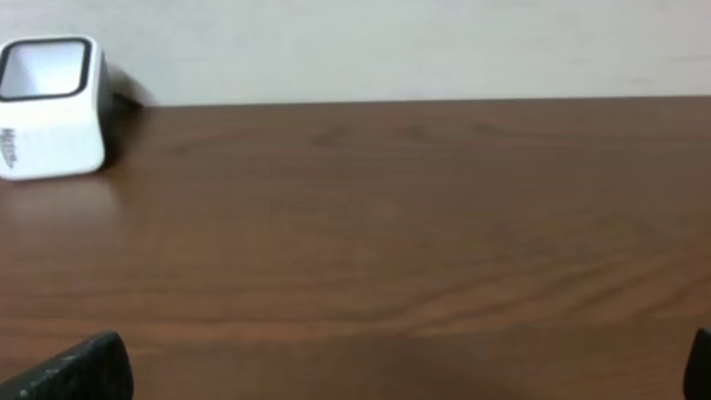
- point column 598, row 141 vs point column 664, row 227 depth delta: 0.118 metres
- farther from lens, point column 109, row 172 or point column 105, row 316: point column 109, row 172
- point column 706, row 73 depth estimate: 0.591 metres
- point column 703, row 24 depth estimate: 0.561 metres
- viewer distance to point column 308, row 122: 0.559 metres
- dist point column 598, row 141 to point column 706, row 73: 0.203 metres
